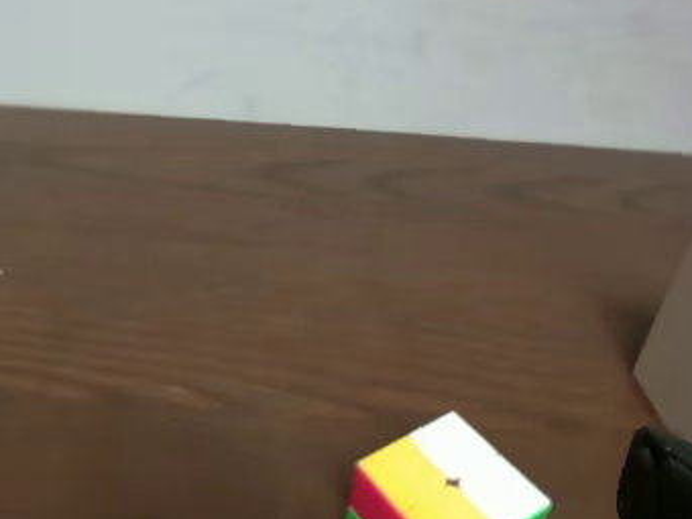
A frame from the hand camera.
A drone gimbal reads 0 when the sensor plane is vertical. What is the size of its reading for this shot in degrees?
Approximately 34°
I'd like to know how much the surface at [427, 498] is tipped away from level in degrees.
Approximately 1°
